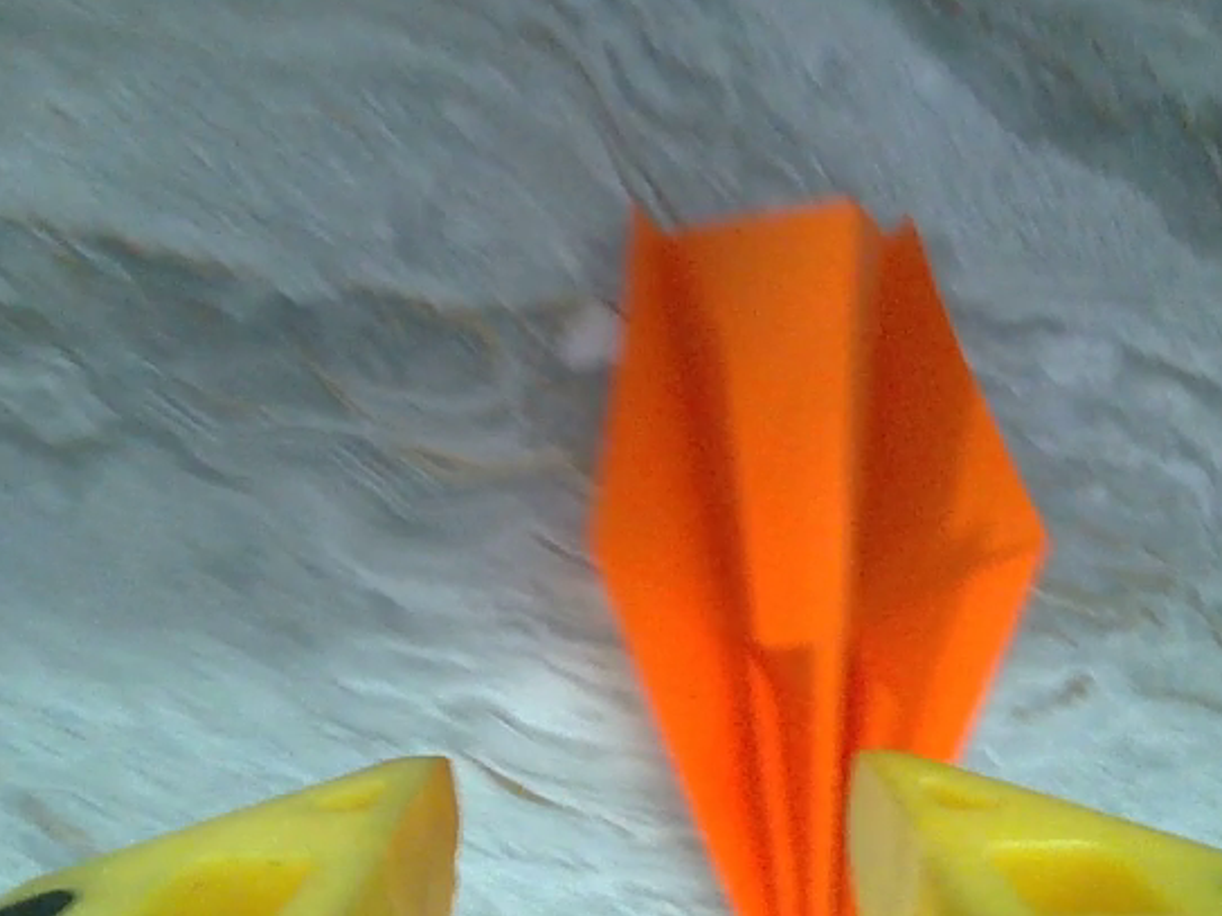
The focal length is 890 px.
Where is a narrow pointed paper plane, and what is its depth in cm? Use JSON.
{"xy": [822, 539], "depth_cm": 20.8}
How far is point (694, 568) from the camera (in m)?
0.217
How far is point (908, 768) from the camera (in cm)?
8.4
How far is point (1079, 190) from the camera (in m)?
0.256
